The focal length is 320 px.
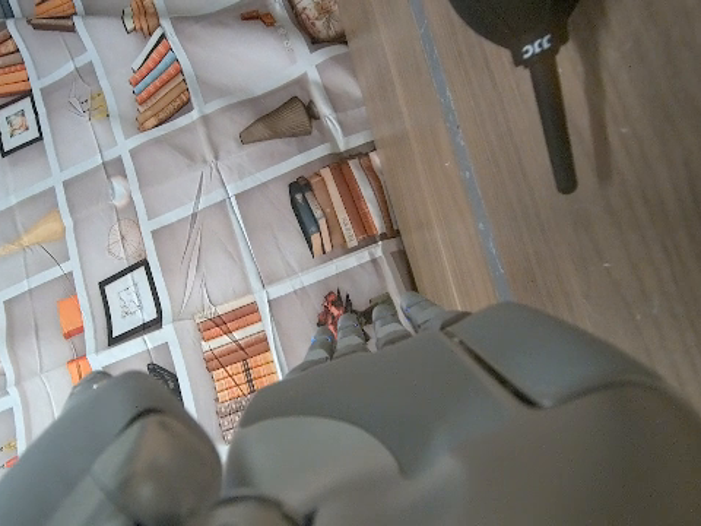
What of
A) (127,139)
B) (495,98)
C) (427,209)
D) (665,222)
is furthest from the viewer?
(127,139)

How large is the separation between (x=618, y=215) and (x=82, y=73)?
795 millimetres

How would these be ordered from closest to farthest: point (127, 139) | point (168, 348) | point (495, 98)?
point (495, 98) < point (168, 348) < point (127, 139)

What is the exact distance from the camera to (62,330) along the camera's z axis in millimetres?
468

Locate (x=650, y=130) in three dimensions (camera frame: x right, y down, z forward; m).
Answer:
(0.102, -0.042, 0.133)

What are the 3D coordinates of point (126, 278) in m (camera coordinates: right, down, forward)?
(-0.370, 0.023, 0.483)

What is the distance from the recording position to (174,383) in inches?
17.93

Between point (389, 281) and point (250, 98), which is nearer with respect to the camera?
point (389, 281)

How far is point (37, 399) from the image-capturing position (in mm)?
449

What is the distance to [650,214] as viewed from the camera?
140mm

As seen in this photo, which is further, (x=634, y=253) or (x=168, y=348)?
(x=168, y=348)

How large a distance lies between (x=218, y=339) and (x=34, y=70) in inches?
24.54

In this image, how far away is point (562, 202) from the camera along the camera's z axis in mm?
181

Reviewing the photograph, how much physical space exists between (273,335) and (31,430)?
42.5 cm

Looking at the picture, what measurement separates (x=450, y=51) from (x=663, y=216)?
0.17 metres

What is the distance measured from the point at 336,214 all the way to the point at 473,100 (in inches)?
11.35

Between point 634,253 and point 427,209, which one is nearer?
point 634,253

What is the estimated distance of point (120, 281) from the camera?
482 millimetres

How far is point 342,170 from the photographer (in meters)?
0.51

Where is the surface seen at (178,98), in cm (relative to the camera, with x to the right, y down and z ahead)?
(-30.4, -26.8, 53.9)

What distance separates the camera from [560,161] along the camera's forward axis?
145 mm

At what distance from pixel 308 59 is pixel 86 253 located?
0.48m

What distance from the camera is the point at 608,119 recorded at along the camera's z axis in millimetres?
146
